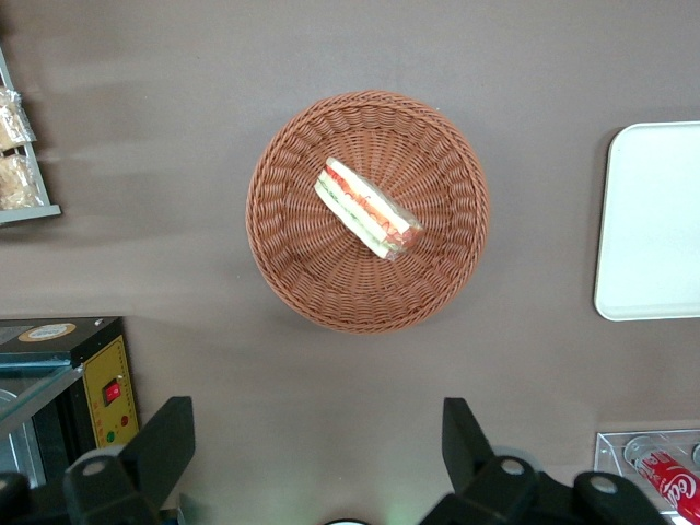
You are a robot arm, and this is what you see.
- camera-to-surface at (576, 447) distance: 65.5 centimetres
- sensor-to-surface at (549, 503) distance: 9.8 centimetres
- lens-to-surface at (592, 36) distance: 51.9 centimetres
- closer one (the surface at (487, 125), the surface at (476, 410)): The surface at (487, 125)
